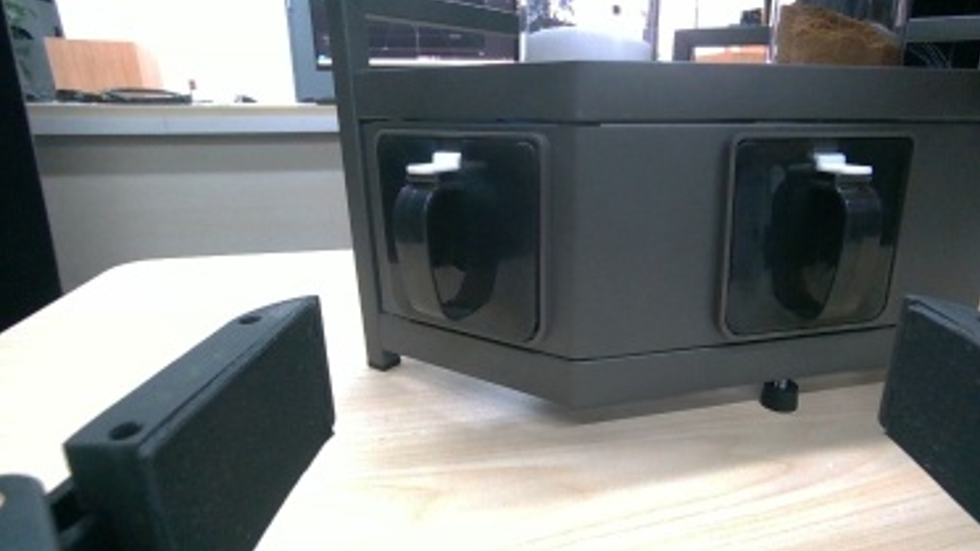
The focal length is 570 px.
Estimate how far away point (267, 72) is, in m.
2.93
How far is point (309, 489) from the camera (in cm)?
14.3
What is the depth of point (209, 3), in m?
2.85
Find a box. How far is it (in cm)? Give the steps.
Position in the image: (636, 225)
Edges: (648, 397), (678, 64)
Apparent size = sqrt((678 - 648)**2 + (397 - 64)**2) = 334 px
Actual size ~ 9.2 cm
Depth = focal length * actual size / apparent size = 570 * 9.2 / 334 = 15.7 cm
